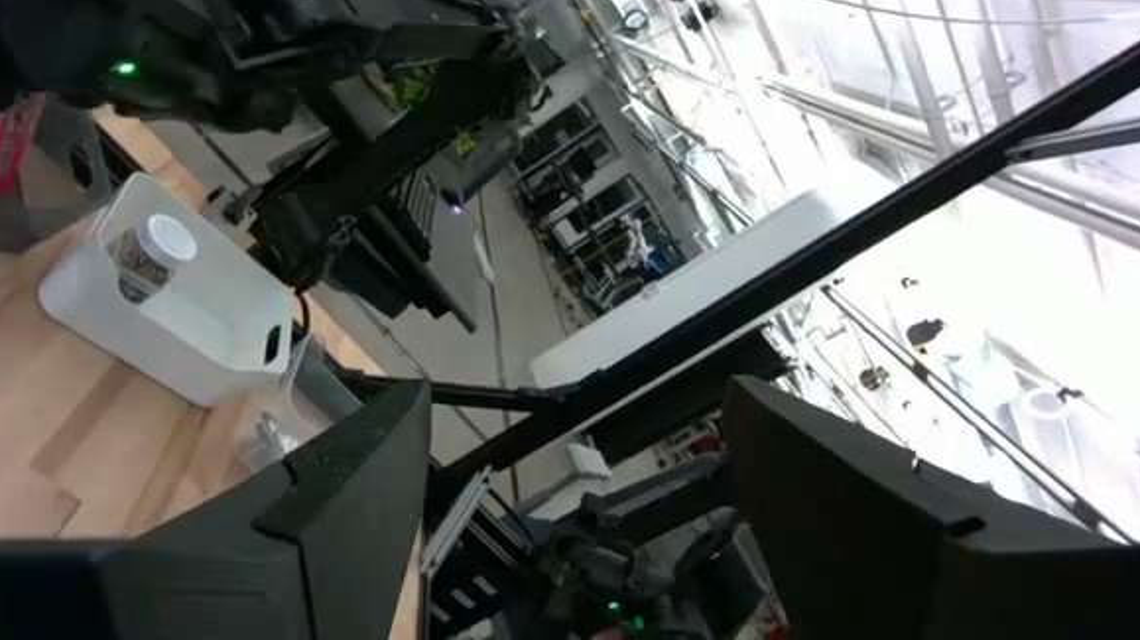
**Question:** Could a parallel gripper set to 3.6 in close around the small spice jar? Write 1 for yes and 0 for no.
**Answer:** 1

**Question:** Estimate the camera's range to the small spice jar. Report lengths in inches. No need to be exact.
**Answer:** Roughly 19 in.

